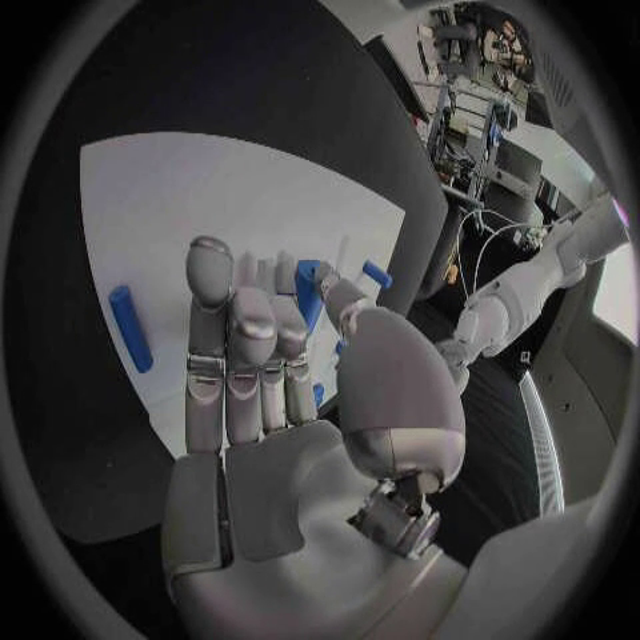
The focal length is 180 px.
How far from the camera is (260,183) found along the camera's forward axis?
4.31 inches

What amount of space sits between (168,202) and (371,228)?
0.222 meters

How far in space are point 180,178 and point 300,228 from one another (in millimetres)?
101

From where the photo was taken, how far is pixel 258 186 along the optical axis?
4.30 inches

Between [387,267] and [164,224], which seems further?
[387,267]

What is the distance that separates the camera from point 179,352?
12.3 cm

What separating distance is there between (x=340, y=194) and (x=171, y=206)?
0.479 ft

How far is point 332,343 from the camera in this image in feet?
0.987

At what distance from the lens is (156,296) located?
94 millimetres

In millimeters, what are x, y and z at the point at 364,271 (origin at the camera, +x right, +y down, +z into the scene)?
(70, -55, 244)

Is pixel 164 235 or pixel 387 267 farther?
pixel 387 267

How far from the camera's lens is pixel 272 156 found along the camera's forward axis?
0.104 meters

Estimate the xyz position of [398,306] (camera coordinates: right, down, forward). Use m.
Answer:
(0.246, -0.033, 0.499)

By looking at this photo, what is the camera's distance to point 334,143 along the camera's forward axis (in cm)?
13.1

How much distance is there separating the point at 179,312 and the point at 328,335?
0.210 m

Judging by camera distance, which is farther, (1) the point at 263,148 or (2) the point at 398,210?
(2) the point at 398,210

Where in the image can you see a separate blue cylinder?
(128,327)

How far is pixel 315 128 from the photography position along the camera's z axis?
0.114m
